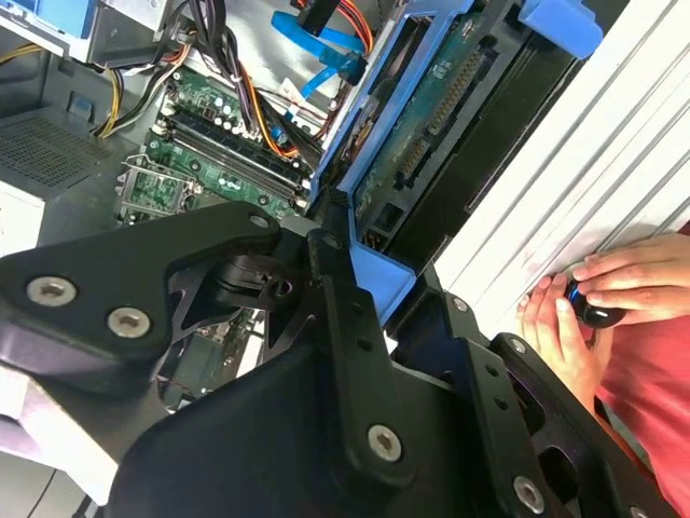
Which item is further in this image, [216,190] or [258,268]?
[216,190]

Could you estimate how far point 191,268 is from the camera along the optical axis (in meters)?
0.088

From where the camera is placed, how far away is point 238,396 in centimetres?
6.8

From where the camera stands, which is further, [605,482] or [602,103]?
[602,103]

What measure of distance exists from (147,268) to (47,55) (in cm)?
43.4

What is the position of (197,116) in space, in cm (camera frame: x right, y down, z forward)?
(-13.7, -13.3, 40.2)

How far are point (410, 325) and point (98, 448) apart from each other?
8.7cm

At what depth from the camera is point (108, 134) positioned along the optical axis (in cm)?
40.6

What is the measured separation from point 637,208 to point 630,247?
0.043 m

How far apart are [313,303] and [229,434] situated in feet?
0.120

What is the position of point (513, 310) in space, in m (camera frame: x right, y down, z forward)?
(0.209, 0.065, 0.521)

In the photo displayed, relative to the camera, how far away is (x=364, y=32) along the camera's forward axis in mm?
300

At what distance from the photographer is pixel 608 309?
1.468ft

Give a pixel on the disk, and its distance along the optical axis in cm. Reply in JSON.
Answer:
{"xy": [431, 120], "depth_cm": 11.8}

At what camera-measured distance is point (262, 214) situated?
0.112 metres

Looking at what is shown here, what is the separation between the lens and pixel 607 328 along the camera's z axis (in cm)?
47.9

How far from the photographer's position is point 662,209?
17.82 inches

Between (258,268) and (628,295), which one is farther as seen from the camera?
(628,295)
